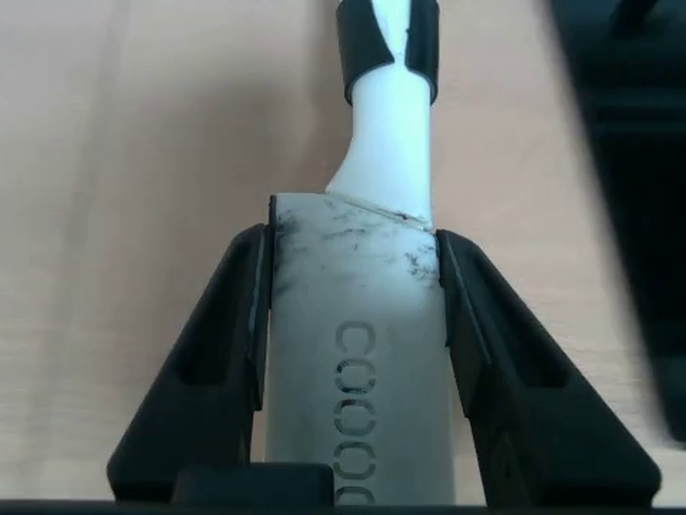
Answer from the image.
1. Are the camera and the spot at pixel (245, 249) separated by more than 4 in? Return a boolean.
True
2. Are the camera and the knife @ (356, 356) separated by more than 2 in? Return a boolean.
True
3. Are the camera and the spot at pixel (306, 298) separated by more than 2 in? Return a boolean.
True
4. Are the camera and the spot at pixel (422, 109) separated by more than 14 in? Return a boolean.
False
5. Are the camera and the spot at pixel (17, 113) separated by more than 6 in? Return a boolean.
True
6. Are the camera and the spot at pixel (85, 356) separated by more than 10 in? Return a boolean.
False
